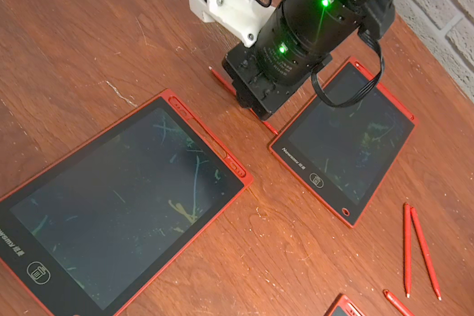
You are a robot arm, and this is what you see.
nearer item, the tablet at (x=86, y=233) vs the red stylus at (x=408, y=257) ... the tablet
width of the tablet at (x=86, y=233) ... 14 cm
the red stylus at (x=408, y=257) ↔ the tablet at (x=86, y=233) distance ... 36 cm
